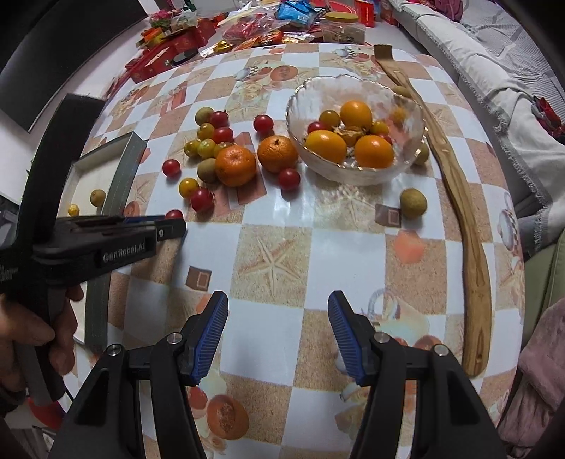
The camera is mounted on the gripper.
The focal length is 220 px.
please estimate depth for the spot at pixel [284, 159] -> 18.2 cm
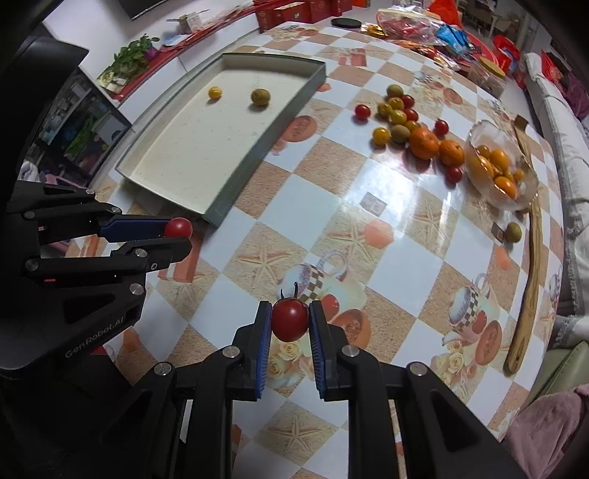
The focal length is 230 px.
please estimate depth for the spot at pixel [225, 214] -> 24.4 cm
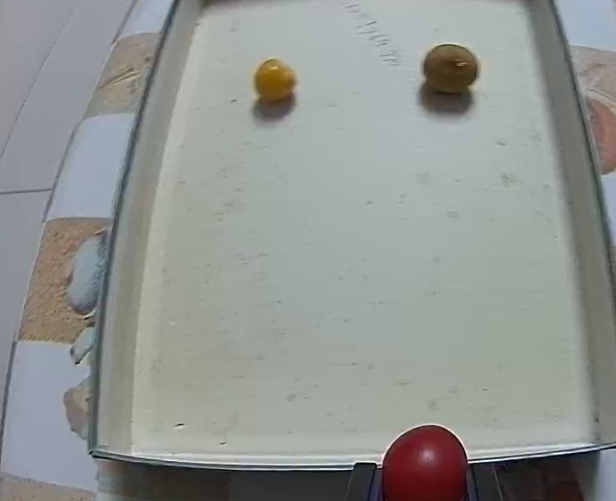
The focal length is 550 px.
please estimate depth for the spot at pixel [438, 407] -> 21.5 cm
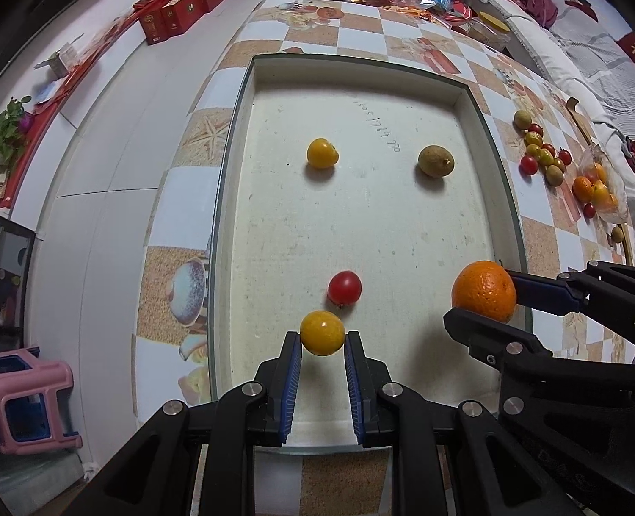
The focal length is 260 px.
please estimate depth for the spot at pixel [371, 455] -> 14.5 cm
